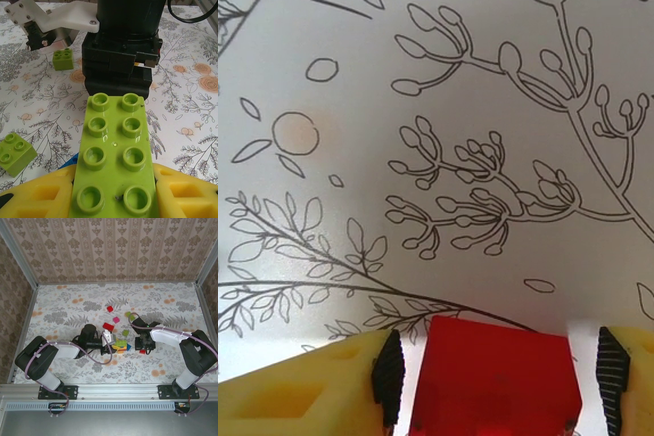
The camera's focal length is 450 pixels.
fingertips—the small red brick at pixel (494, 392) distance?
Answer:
Around 1.0 cm, I'd say.
